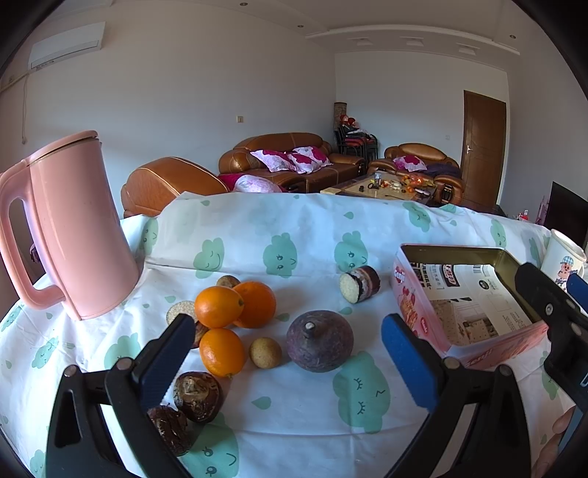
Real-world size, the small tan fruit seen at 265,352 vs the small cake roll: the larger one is the small cake roll.
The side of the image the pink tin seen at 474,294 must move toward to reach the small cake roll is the left.
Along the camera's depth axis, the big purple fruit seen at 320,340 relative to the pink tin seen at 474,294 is closer.
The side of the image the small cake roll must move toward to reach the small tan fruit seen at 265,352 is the left.
